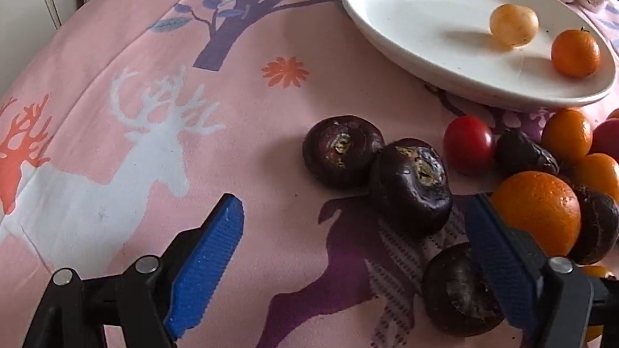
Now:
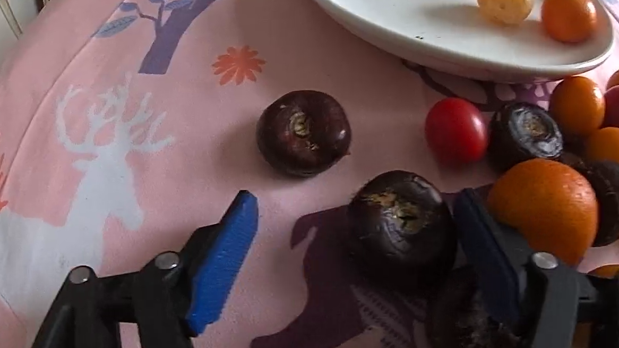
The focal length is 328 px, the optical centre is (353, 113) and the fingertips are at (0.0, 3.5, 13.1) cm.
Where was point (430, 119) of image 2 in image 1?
[447, 132]
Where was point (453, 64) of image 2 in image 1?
[469, 89]
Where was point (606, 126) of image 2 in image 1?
[593, 153]
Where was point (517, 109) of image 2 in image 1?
[520, 135]
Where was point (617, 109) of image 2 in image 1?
[604, 139]
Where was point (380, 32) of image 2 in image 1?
[409, 56]
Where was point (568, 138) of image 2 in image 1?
[561, 164]
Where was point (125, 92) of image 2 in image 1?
[179, 81]
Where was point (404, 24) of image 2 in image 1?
[431, 52]
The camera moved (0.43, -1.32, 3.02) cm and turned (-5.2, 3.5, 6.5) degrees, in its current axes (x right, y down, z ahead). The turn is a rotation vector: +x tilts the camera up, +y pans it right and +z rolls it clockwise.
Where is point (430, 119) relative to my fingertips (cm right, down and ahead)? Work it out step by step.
Match in image 1: (447, 132)
Lens distortion: small
Corrected for the turn = (447, 132) rotated by (5.2, -3.5, -6.5) degrees = (426, 93)
Parallax in y = 93 - 119 = -26 px
Pixels from centre = 93 - 113 = -20 px
Depth = (focal length * move down - pixels from centre * move ahead) / parallax = (328 * (-1.32) - (-20) * 3.02) / (-26) = (-432.96 - (-60.4)) / (-26) = -372.56 / (-26) = 14.3 cm
Right of the camera = (x - centre x) * depth / focal length = (430 - 353) * 14.3 / 328 = 3.4 cm
Down from the camera = (y - centre y) * depth / focal length = (119 - 113) * 14.3 / 328 = 0.3 cm
Offset = (right, down, depth) - fingertips = (3.4, 0.3, 14.3) - (0.0, 3.5, 13.1) = (3.4, -3.2, 1.2) cm
Between the fingers? no
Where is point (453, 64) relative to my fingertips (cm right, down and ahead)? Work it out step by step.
Match in image 1: (469, 89)
Lens distortion: small
Corrected for the turn = (469, 89) rotated by (5.2, -3.5, -6.5) degrees = (443, 48)
Parallax in y = 48 - 64 = -16 px
Pixels from centre = 48 - 113 = -65 px
Depth = (focal length * move down - pixels from centre * move ahead) / parallax = (328 * (-1.32) - (-65) * 3.02) / (-16) = (-432.96 - (-196.3)) / (-16) = -236.66 / (-16) = 14.8 cm
Right of the camera ≈ 4.7 cm
Down from the camera ≈ -2.3 cm
Offset = (right, down, depth) - fingertips = (4.7, -2.3, 14.8) - (0.0, 3.5, 13.1) = (4.7, -5.8, 1.7) cm
Between the fingers? no
